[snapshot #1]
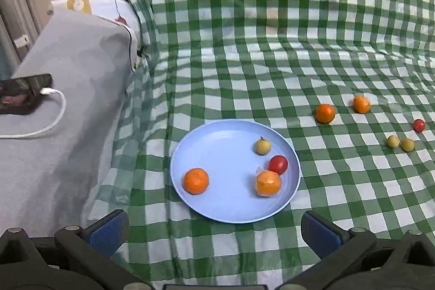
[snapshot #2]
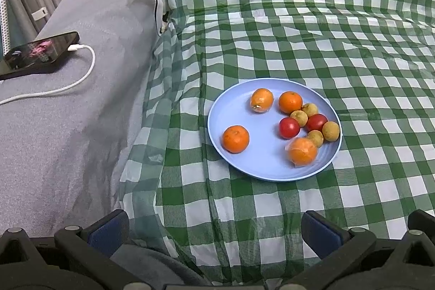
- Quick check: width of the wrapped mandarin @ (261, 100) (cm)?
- 3.4 cm.
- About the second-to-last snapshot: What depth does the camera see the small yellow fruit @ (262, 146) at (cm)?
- 42.3 cm.
